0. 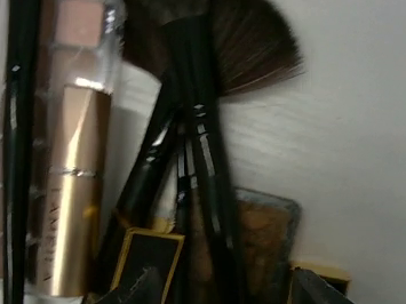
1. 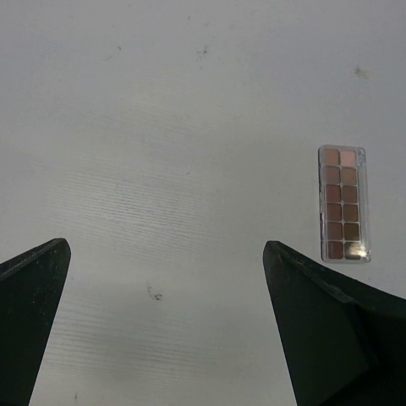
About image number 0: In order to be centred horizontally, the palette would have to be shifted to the right.
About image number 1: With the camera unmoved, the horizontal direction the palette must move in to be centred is left.
